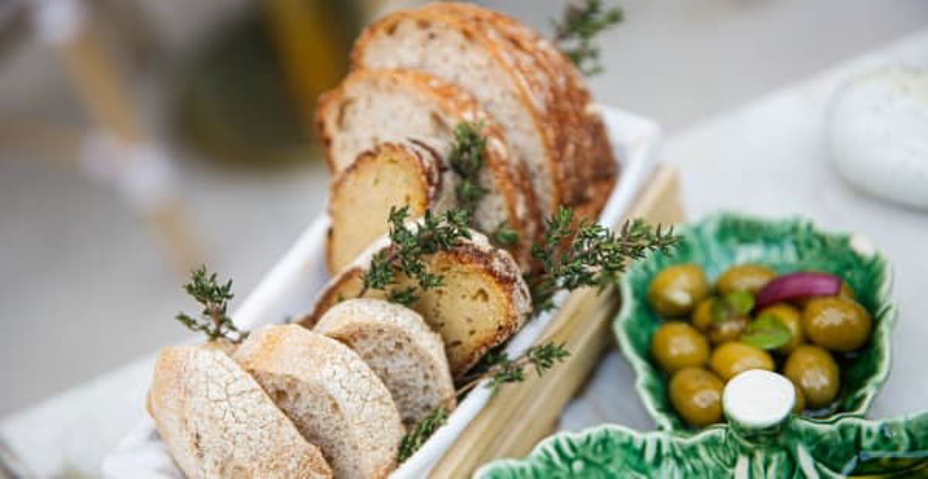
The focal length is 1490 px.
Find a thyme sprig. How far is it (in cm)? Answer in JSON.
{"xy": [495, 379], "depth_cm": 62.4}
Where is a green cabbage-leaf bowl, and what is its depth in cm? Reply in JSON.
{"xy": [783, 257], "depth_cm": 72.1}
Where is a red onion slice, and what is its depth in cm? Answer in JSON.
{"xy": [797, 288], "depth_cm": 67.2}
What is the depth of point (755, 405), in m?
0.566
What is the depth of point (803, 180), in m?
0.805
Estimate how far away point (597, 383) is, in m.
0.719
